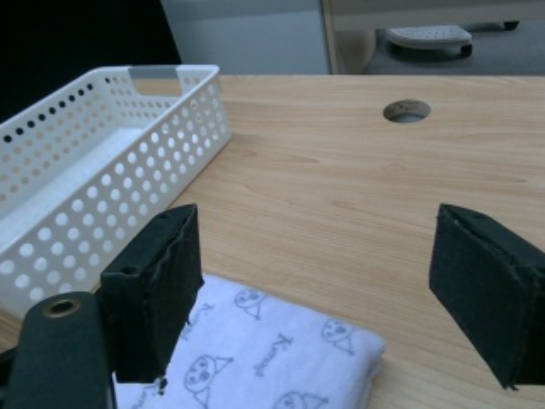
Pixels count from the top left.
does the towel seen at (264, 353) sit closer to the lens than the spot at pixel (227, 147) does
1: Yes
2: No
1
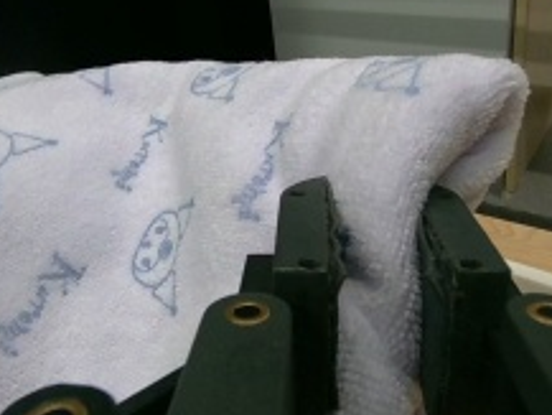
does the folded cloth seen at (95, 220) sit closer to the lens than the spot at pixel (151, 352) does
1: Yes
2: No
2
